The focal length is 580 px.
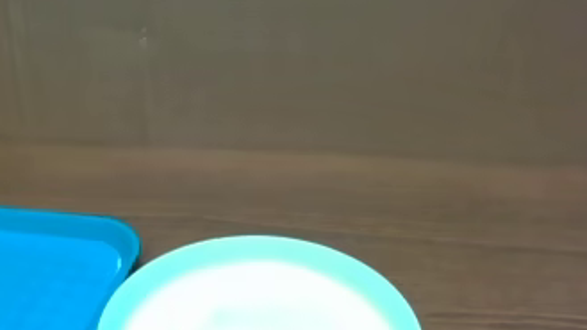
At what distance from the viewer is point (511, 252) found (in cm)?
48.0

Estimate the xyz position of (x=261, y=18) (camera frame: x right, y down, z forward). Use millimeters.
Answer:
(-33, -147, 581)

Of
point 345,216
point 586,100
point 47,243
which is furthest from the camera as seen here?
point 586,100

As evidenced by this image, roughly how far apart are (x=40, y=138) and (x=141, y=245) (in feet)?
0.966

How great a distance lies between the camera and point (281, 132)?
63.2 centimetres

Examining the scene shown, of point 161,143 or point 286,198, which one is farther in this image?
point 161,143

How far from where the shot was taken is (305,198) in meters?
0.545

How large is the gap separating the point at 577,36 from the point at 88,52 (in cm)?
48.5

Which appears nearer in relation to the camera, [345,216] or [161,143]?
[345,216]

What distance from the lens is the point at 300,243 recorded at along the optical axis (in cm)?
41.3

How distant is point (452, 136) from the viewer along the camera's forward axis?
62.7 cm

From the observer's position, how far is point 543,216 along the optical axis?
0.535m

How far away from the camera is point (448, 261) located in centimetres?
46.1

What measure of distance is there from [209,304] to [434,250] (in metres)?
0.194

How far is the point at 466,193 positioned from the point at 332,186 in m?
0.123

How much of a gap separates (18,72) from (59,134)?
0.274 feet

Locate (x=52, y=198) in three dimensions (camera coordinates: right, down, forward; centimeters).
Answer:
(-22.6, 3.2, 51.9)

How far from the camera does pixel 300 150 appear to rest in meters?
0.640

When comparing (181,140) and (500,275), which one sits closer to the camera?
(500,275)

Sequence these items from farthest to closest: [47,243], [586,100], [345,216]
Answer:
[586,100]
[345,216]
[47,243]

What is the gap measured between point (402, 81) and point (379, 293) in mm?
289

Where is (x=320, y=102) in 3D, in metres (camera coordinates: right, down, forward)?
(0.026, -0.066, 0.616)

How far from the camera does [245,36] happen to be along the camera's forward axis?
1.933 feet
